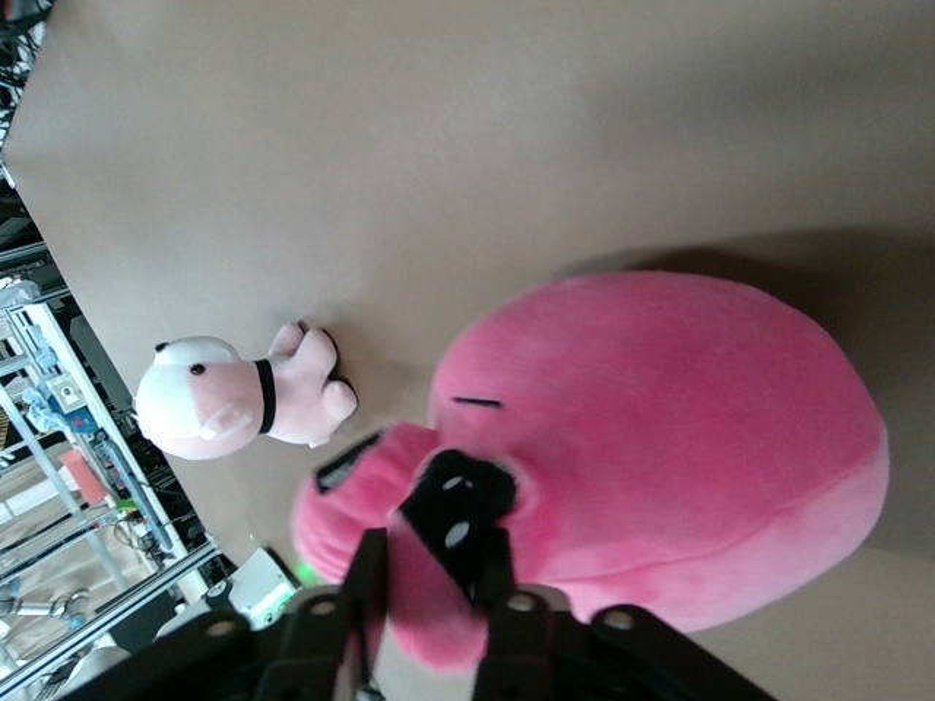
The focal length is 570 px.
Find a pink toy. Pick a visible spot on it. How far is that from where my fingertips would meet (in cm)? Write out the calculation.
Where the fingertips would meet: at (433, 558), depth ≈ 16.4 cm
Pink toy: at (674, 444), depth ≈ 17.4 cm
Ahead = object depth − fingertip depth = 17.4 − 16.4 = 1.0 cm
Right of the fingertips ≈ 7.3 cm
Down from the fingertips ≈ -3.1 cm
Straight-line distance = √(ahead² + right² + down²) = √(1.0² + 7.3² + (-3.1)²) = 8.0 cm
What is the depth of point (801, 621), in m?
0.316
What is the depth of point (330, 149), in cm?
42.0
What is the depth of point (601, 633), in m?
0.106
